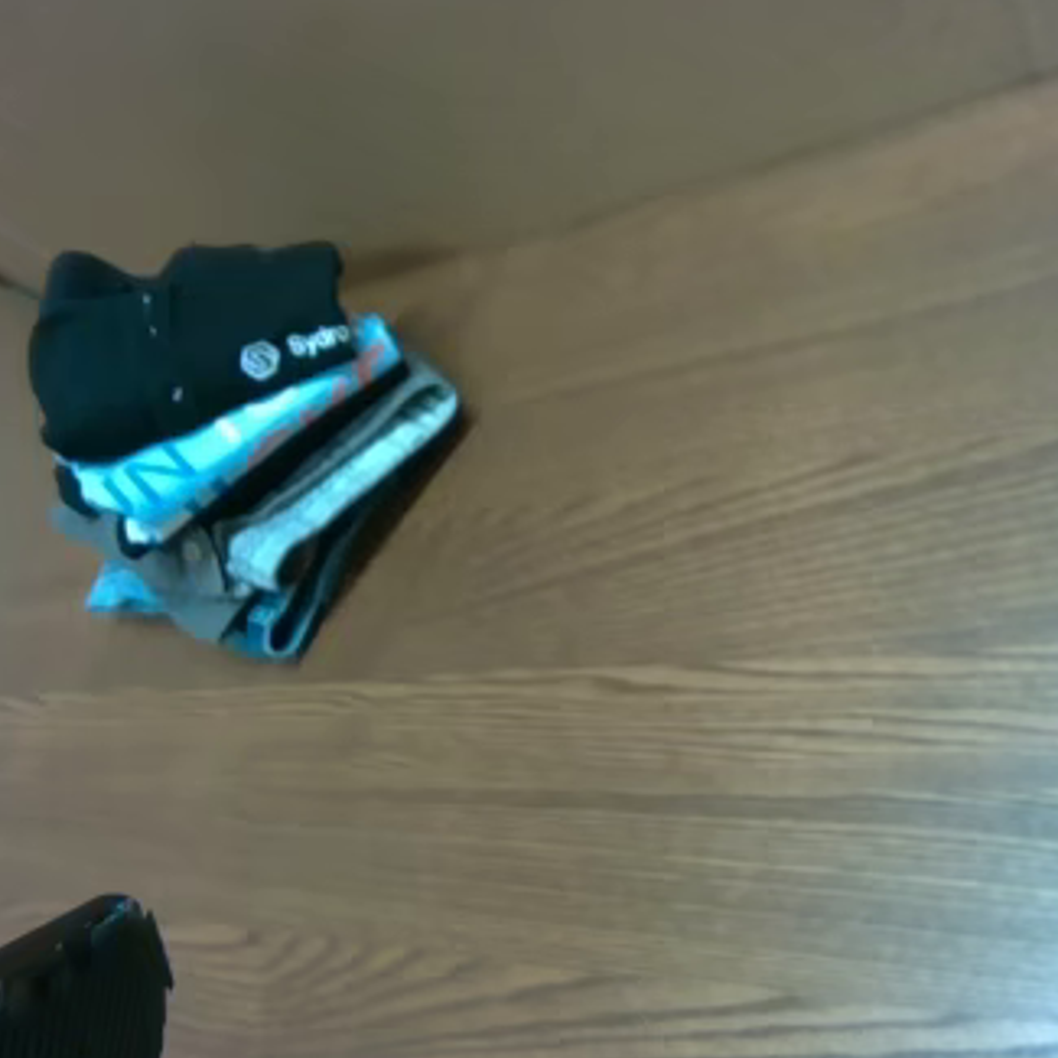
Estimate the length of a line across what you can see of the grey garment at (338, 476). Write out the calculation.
Physical span ≈ 19.6 cm
Edges: (235, 580), (440, 375)
Span in pixels = √((440 − 235)² + (580 − 375)²) = 290 px
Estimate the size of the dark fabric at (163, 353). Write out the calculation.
Physical span ≈ 20.5 cm
Edges: (30, 358), (352, 348)
Span in pixels = √((352 − 30)² + (358 − 348)²) = 322 px
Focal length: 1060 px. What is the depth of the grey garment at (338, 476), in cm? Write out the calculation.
Depth = focal length × physical span / span in pixels = 1060 × 19.6 / 290 = 71.6 cm
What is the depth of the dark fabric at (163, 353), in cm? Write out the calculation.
Depth = focal length × physical span / span in pixels = 1060 × 20.5 / 322 = 67.5 cm
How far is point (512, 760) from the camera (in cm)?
61.2
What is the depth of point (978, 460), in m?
0.550
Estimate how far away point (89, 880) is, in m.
0.750
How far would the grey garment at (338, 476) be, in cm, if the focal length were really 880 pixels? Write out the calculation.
Depth = focal length × physical span / span in pixels = 880 × 19.6 / 290 = 59.5 cm
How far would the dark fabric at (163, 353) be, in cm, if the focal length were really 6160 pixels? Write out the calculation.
Depth = focal length × physical span / span in pixels = 6160 × 20.5 / 322 = 392.2 cm
